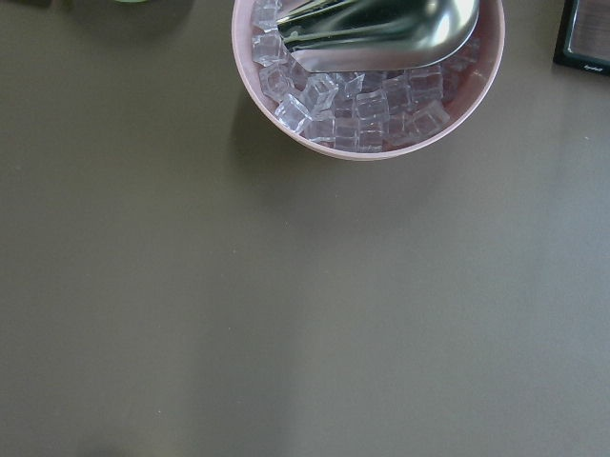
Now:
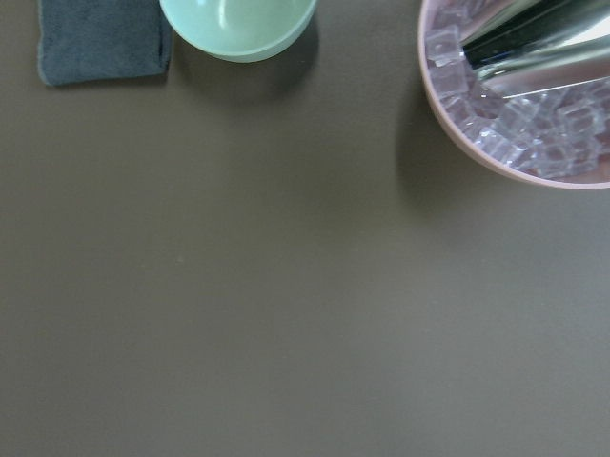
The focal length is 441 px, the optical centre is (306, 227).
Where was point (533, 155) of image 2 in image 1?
[331, 129]
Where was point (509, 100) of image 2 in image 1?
[321, 78]
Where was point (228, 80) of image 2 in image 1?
[105, 17]
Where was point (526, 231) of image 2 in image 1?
[333, 203]
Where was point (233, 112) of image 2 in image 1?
[102, 46]
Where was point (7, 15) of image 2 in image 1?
out of view
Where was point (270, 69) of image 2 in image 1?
[145, 15]
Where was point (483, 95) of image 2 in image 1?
[296, 68]
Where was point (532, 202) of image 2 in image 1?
[343, 179]
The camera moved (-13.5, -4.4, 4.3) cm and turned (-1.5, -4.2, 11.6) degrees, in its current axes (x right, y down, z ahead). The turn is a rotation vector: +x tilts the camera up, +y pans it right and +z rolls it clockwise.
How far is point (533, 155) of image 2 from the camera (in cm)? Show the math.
In image 1: (331, 129)
Lens distortion: small
Without the rotation = (331, 129) rotated by (1.5, 4.2, -11.6) degrees = (342, 110)
Shift in x = 342 − 533 = -191 px
Pixels from centre = 342 − 306 = 36 px
Depth = (focal length × move right − pixels from centre × move ahead) ÷ shift = (441 × (-13.5) − 36 × 4.3) ÷ (-191) = (-5953.5 − 154.8) ÷ (-191) = -6108.3 ÷ (-191) = 32.0 cm
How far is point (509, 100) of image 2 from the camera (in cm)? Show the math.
In image 1: (321, 78)
Lens distortion: small
Without the rotation = (321, 78) rotated by (1.5, 4.2, -11.6) degrees = (322, 61)
Shift in x = 322 − 509 = -187 px
Pixels from centre = 322 − 306 = 16 px
Depth = (focal length × move right − pixels from centre × move ahead) ÷ shift = (441 × (-13.5) − 16 × 4.3) ÷ (-187) = (-5953.5 − 68.8) ÷ (-187) = -6022.3 ÷ (-187) = 32.2 cm
